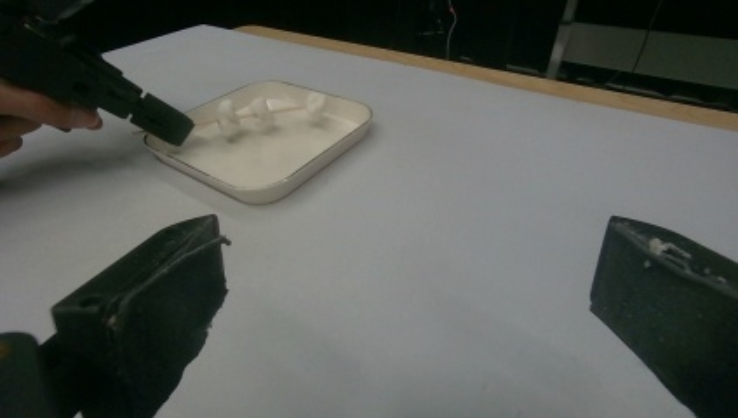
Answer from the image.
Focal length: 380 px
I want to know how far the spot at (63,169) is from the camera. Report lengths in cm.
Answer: 30.3 centimeters.
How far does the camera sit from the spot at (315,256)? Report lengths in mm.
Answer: Around 224 millimeters.
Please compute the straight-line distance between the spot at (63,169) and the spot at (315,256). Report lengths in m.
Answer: Around 0.237 meters, point to point.
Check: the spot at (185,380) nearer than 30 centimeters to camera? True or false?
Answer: True.
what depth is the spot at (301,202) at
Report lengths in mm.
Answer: 264 millimeters, roughly.
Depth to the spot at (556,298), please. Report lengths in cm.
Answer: 19.7 centimeters.
